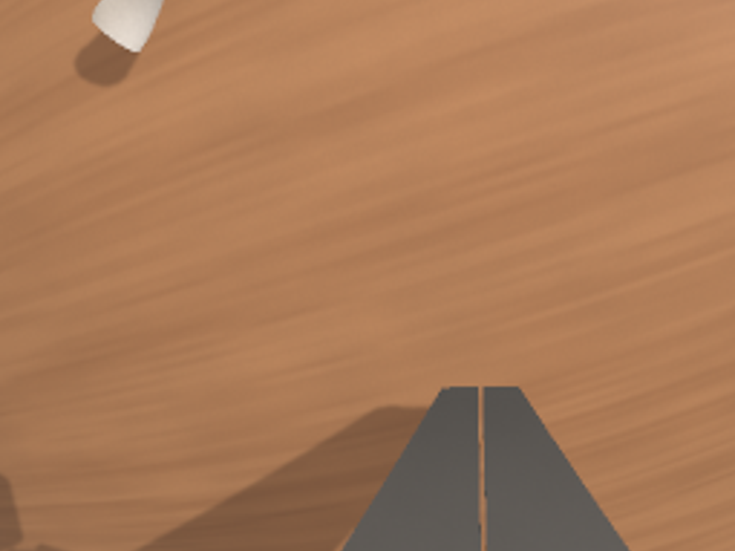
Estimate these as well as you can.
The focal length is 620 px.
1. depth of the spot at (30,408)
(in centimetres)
16.1 centimetres.
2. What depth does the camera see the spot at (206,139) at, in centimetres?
12.0 centimetres.
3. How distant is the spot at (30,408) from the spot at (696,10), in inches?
7.7 inches.
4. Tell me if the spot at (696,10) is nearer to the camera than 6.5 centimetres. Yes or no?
No.
